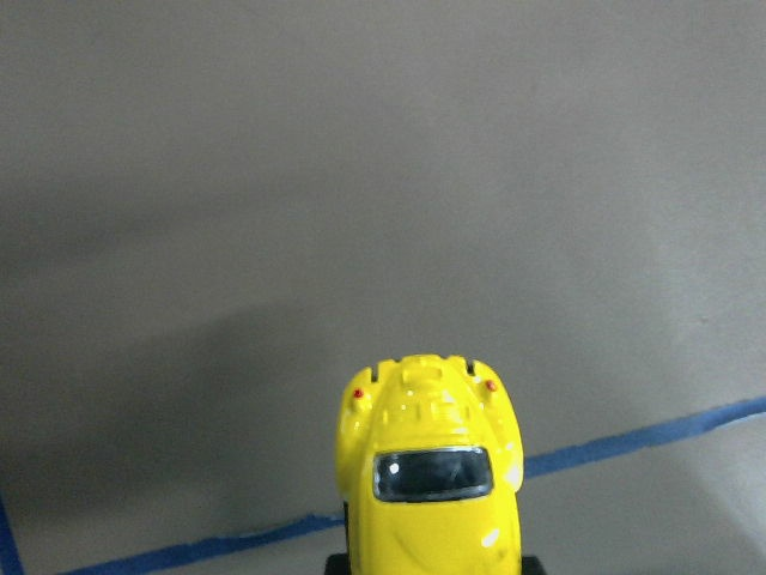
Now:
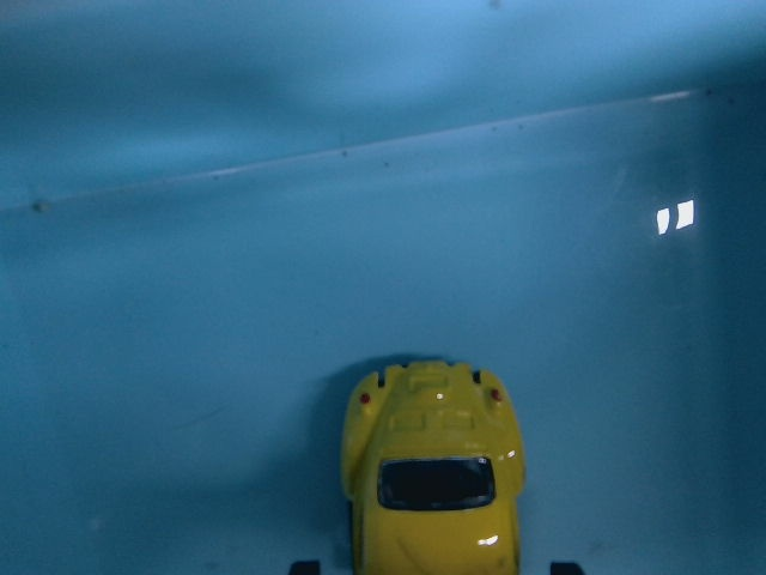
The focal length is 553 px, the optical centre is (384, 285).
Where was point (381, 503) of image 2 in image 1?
moved
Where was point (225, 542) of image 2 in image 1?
out of view
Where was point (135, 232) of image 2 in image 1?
out of view
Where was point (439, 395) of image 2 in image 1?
moved
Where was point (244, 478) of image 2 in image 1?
out of view
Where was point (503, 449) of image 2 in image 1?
moved
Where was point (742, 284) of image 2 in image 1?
out of view
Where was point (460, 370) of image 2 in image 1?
moved
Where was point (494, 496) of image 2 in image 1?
moved
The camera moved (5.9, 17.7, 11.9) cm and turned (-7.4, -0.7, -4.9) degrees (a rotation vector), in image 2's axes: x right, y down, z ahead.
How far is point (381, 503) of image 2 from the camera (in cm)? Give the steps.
Same point in image 1: it moved, so can't triangulate
Depth by eye ≈ 12.2 cm
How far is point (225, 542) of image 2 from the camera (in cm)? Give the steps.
Same point in image 1: out of view, so can't triangulate
Depth by eye ≈ 16.6 cm
